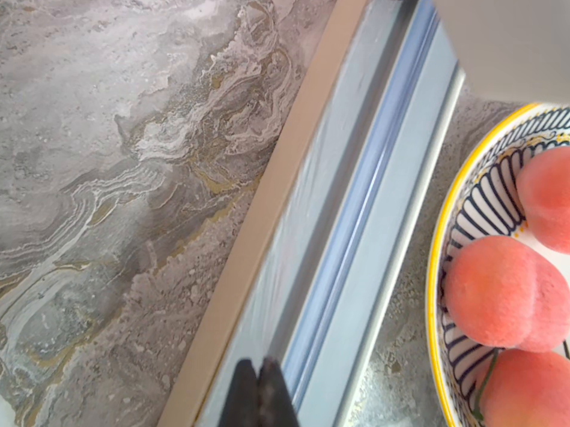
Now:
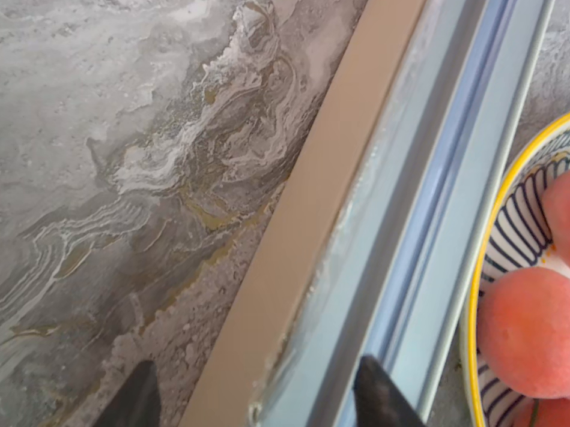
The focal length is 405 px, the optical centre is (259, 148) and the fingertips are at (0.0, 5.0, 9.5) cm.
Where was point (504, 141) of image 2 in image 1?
[441, 121]
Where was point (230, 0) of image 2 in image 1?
[236, 0]
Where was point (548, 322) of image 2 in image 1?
[498, 279]
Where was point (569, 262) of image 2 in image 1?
[537, 235]
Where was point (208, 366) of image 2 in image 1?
[209, 304]
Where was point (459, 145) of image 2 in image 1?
[393, 129]
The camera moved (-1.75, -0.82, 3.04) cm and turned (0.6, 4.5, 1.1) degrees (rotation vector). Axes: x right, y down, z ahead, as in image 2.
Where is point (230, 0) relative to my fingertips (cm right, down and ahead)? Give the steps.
Match in image 1: (236, 0)
Lens distortion: small
With the camera's turn undone = (236, 0) rotated by (-0.6, -4.5, -1.1) degrees = (201, 4)
Shift in x = 201 - 230 = -29 px
Pixels from centre = 201 - 259 = -58 px
Depth = (focal length × move right - pixels from centre × move ahead) / shift = (405 × (-1.75) - (-58) × 3.04) / (-29) = (-708.75 - (-176.32)) / (-29) = -532.43 / (-29) = 18.4 cm
Right of the camera ≈ -1.3 cm
Down from the camera ≈ -6.3 cm
Offset = (right, down, depth) - fingertips = (-1.3, -6.3, 18.4) - (0.0, 5.0, 9.5) = (-1.3, -11.3, 8.9) cm
Between the fingers? no
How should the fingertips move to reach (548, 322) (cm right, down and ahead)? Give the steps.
Match in image 1: (498, 279)
Lens distortion: small
With the camera's turn undone = (498, 279) rotated by (-0.6, -4.5, -1.1) degrees = (460, 274)
Shift in x = 460 - 548 = -88 px
Pixels from centre = 460 - 259 = 201 px
Depth = (focal length × move right - pixels from centre × move ahead) / shift = (405 × (-1.75) - 201 × 3.04) / (-88) = (-708.75 - 611.04) / (-88) = -1319.79 / (-88) = 15.0 cm
Right of the camera ≈ 10.8 cm
Down from the camera ≈ 6.1 cm
Offset = (right, down, depth) - fingertips = (10.8, 6.1, 15.0) - (0.0, 5.0, 9.5) = (10.8, 1.1, 5.5) cm
Between the fingers? no
